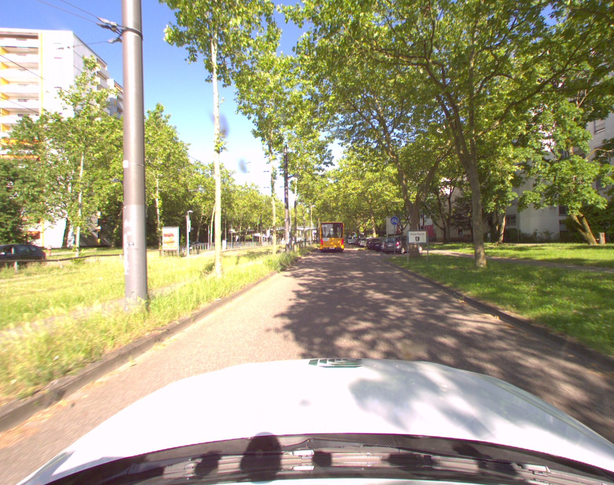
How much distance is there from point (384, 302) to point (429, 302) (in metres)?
1.02

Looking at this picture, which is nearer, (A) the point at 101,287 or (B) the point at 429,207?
(A) the point at 101,287

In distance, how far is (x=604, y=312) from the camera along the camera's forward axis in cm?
489

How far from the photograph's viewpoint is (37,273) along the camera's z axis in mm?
14958

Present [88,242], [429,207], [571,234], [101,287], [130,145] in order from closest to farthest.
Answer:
[130,145], [101,287], [571,234], [429,207], [88,242]

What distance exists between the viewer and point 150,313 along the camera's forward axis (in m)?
5.94

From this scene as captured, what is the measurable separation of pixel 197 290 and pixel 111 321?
2.36 m

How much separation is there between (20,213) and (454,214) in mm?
57713

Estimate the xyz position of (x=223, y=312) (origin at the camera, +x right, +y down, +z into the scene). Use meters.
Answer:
(-1.66, 1.39, 6.73)

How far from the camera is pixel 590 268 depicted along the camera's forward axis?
1148cm

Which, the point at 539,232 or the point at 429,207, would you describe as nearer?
the point at 539,232

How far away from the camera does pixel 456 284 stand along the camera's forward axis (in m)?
8.37

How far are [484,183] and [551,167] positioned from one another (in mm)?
4263

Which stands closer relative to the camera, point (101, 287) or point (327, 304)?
point (327, 304)

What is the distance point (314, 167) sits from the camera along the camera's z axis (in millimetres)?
29592

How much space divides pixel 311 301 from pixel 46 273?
542 inches

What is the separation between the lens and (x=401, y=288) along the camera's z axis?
9.21m

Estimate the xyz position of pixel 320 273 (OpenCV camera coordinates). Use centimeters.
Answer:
(63, 128, 1359)

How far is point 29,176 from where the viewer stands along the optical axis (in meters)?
43.9

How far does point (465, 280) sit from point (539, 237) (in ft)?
104

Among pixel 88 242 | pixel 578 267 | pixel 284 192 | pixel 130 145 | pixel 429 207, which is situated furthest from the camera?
pixel 88 242

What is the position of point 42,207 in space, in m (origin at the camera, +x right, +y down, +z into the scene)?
(-31.33, -4.20, 41.14)

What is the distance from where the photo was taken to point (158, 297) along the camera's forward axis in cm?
657
